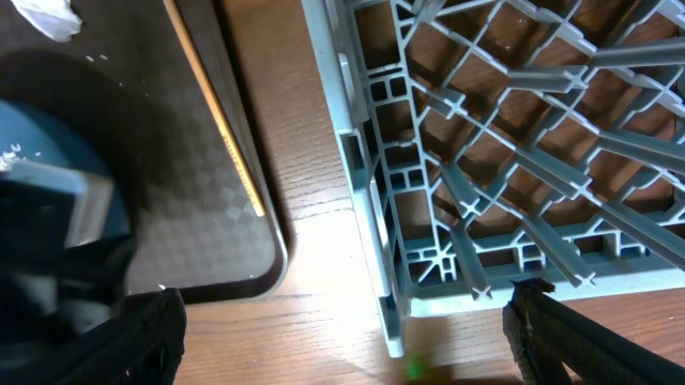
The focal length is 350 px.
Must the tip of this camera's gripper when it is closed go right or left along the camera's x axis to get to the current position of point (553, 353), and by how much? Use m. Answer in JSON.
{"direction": "right", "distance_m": 0.050}

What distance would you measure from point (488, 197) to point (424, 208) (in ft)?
0.168

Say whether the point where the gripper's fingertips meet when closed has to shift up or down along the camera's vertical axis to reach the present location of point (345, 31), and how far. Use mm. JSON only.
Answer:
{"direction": "up", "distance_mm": 119}

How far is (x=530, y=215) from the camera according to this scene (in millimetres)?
255

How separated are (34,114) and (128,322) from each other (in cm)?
27.3

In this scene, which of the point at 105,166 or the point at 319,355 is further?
the point at 319,355

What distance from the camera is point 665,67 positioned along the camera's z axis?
211 millimetres

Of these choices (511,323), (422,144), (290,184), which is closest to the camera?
(511,323)

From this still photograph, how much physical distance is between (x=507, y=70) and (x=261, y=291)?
0.269m

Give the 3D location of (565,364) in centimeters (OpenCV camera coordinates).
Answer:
(5.0, 3.9, 7.6)

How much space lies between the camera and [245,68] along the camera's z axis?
0.870 feet

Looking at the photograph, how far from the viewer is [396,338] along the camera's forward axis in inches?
8.07

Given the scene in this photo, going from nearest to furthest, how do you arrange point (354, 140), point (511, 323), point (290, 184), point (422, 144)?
point (511, 323) < point (354, 140) < point (422, 144) < point (290, 184)

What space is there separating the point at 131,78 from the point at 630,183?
385 millimetres

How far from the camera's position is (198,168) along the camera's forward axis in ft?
0.969

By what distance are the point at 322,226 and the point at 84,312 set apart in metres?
0.172

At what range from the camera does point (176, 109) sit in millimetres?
281

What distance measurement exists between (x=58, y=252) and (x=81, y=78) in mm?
168

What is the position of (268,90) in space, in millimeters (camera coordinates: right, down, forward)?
(-55, -78, 268)

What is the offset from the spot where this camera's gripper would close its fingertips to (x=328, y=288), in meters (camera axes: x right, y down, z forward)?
(-0.010, 0.055, 0.225)

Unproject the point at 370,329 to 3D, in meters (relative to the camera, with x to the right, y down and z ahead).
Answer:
(0.030, 0.132, 0.329)

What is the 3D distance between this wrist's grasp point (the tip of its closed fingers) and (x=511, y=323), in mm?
50

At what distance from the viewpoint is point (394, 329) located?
0.677ft

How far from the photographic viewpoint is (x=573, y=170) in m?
0.182

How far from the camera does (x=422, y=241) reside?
0.928 feet

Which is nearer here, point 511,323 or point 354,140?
point 511,323
